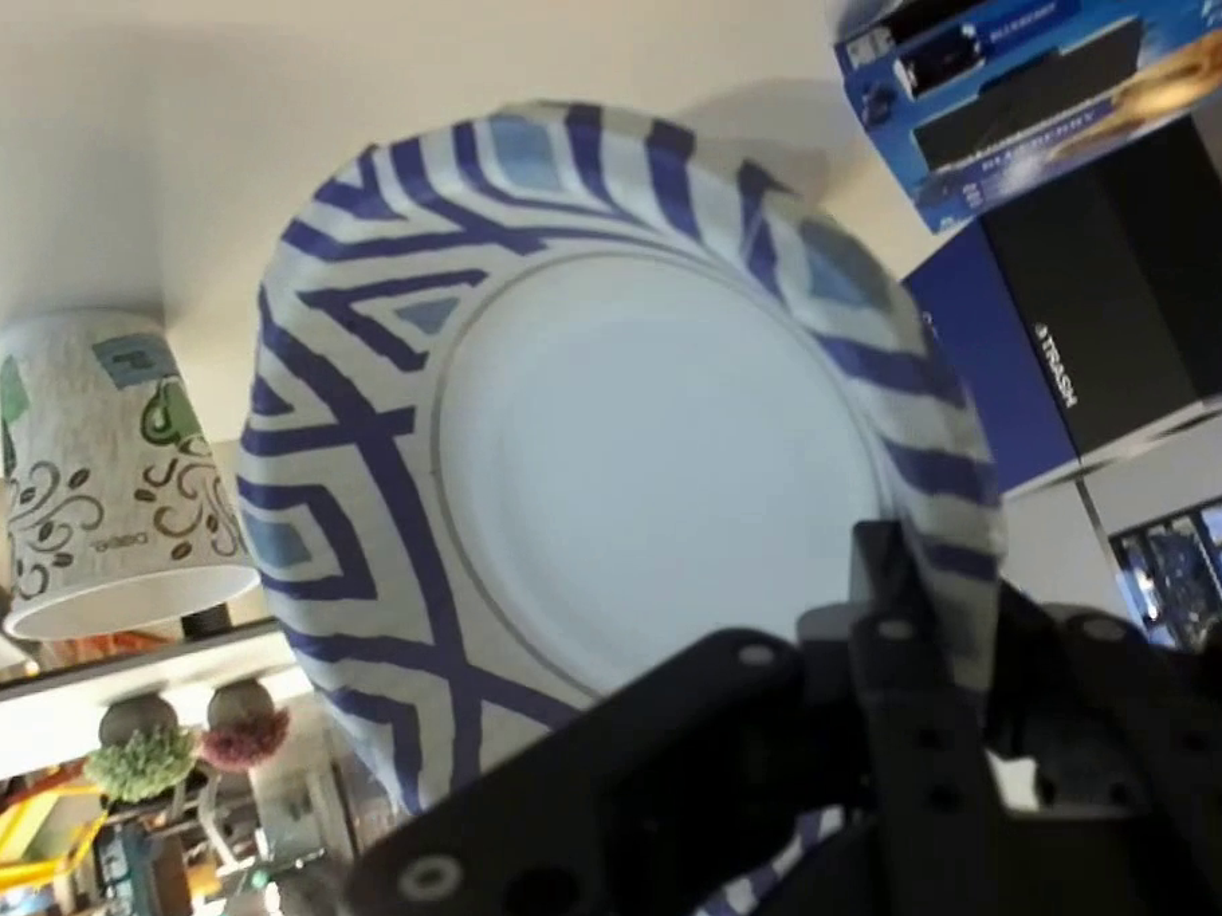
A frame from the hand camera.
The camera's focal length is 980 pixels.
Which way does the paper cup travel if it's shoved inward, toward the photo's middle, left or right? Answer: right
For the paper cup to come early in a sideways sweep across the picture, which side should the sweep start on, right or left? Answer: left
